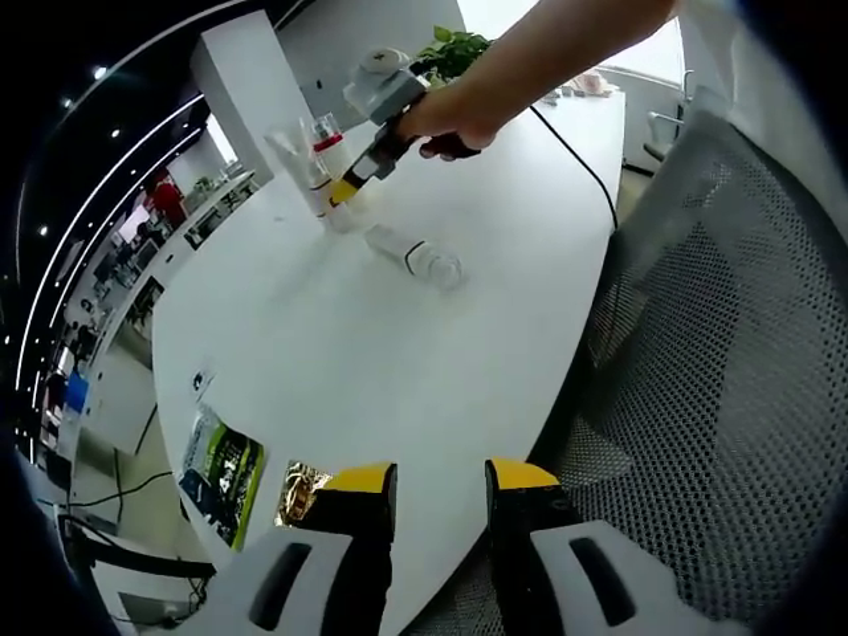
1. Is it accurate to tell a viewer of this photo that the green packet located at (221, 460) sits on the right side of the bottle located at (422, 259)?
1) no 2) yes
1) no
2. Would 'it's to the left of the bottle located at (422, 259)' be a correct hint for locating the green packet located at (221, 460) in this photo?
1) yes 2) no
1) yes
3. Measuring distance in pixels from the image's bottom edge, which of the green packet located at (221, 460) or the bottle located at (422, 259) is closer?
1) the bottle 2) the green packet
2) the green packet
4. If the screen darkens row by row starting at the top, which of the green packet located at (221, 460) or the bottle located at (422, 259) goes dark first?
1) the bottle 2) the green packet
1) the bottle
